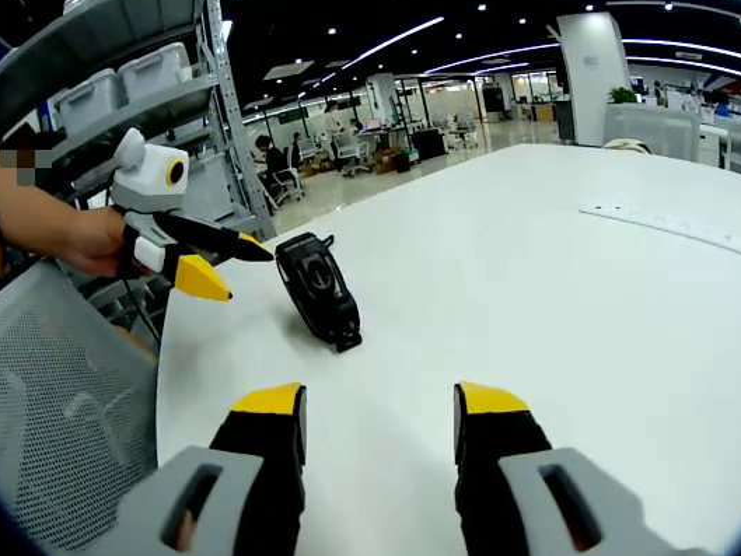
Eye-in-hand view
1. how long is the tape measure at column 318, row 289
Give it in m.
0.105m
2. What's the camera depth reading for the tape measure at column 318, row 289? Give it in m.
0.234m
